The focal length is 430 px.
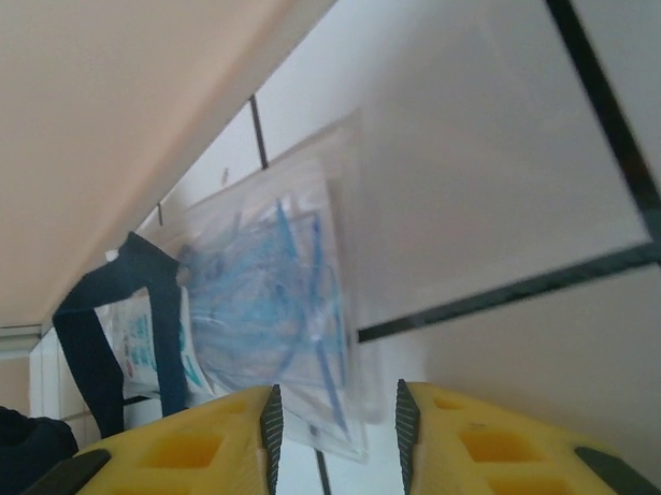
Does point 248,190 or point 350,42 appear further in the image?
point 248,190

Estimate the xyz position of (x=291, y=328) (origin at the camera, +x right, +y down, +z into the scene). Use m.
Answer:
(-0.013, 0.027, 0.141)

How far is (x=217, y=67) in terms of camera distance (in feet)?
0.61

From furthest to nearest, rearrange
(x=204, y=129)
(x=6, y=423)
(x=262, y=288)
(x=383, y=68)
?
(x=6, y=423) > (x=204, y=129) > (x=262, y=288) > (x=383, y=68)

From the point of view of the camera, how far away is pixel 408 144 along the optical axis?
10.6 cm

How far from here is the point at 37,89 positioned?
7.11 inches

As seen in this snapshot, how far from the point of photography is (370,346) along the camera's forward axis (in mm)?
115

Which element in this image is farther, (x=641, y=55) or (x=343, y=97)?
(x=343, y=97)

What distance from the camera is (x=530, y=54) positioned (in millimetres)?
84

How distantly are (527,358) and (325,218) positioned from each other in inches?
2.72

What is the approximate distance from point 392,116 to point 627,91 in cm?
5.2

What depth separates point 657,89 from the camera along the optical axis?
6.9 cm

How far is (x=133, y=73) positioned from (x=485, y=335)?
0.575 feet

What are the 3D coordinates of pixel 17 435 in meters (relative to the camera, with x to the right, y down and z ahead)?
(-0.205, 0.123, 0.274)

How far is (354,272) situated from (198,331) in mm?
96

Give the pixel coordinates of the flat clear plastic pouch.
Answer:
(266, 299)

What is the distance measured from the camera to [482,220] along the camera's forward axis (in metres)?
0.09

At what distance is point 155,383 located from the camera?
0.727ft
